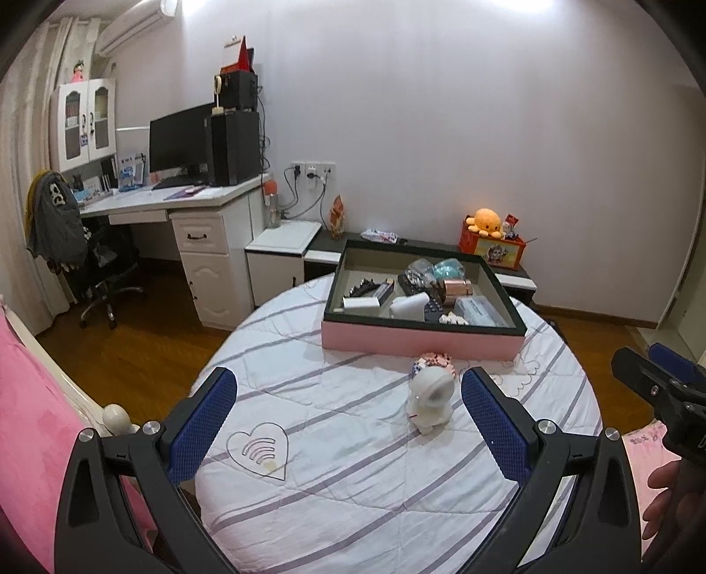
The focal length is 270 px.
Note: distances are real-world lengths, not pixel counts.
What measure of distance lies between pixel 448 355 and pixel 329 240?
3.816ft

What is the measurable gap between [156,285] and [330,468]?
204.5 cm

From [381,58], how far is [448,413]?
150.0 centimetres

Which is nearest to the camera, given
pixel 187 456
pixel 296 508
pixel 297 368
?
pixel 187 456

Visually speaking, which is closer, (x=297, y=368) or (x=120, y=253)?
(x=297, y=368)

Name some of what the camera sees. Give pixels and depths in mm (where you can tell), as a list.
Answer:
- monitor [177, 141]: 1181 mm
- pink-sided tray [419, 340]: 331 mm
- office chair [102, 283]
- white astronaut figurine [430, 400]: 235 mm
- pink block toy [433, 361]
- round quilted table [344, 477]: 209 mm

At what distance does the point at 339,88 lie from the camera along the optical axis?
3.644ft

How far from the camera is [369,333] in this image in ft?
1.101

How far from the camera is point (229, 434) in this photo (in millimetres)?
235

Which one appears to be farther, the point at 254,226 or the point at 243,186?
the point at 254,226

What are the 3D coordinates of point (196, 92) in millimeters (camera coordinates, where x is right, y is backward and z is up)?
(-929, -1151, 1223)

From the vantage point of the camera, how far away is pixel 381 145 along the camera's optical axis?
4.124ft

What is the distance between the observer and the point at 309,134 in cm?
126.8

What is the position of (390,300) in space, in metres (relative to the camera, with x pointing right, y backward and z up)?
(0.074, -0.449, -0.016)

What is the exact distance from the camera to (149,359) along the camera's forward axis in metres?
1.123

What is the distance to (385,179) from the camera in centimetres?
135.4

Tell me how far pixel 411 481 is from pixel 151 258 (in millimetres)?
2411

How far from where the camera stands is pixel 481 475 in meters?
0.202
